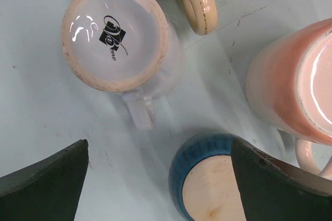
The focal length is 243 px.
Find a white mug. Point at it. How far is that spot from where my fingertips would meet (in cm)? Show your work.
Where the fingertips would meet: pixel (159, 145), depth: about 14.9 cm
White mug: pixel (116, 36), depth: about 15.2 cm
Forward = object depth - fingertip depth = 15.2 - 14.9 = 0.3 cm
Right of the fingertips: about -2.7 cm
Down from the fingertips: about -6.9 cm
Total distance = sqrt(forward^2 + right^2 + down^2) = sqrt(0.3^2 + (-2.7)^2 + (-6.9)^2) = 7.4 cm
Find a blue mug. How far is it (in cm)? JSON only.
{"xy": [209, 190], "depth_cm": 18.4}
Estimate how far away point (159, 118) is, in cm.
24.4
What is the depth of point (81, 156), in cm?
13.4
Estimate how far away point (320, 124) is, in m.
0.148
